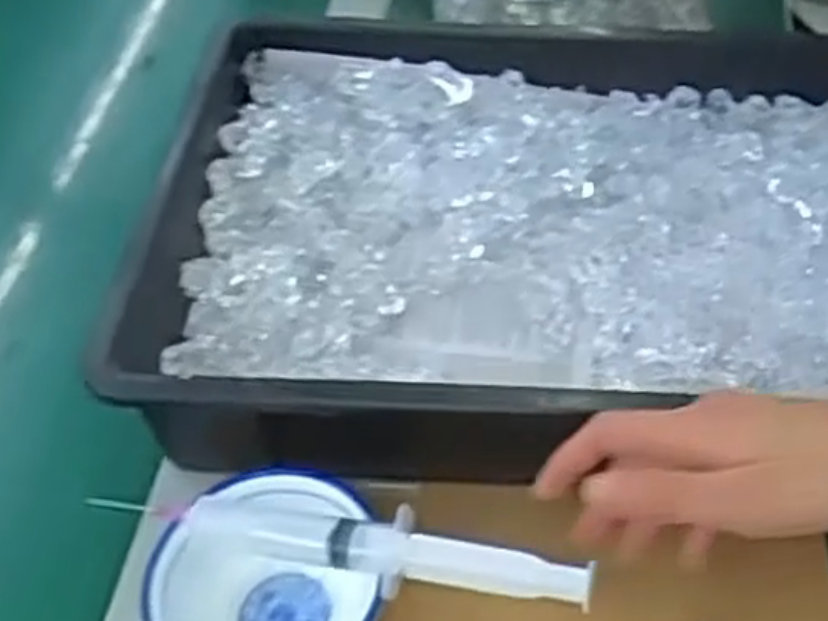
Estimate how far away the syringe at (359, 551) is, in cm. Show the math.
Endpoints: (181, 511), (593, 576)
Actual span ≈ 17.4 cm
Apparent span = √((593 − 181)² + (576 − 511)²) = 417 px
Focal length ≈ 1090 px
Distance = focal length × actual span / apparent span = 1090 × 17.4 / 417 = 45.5 cm
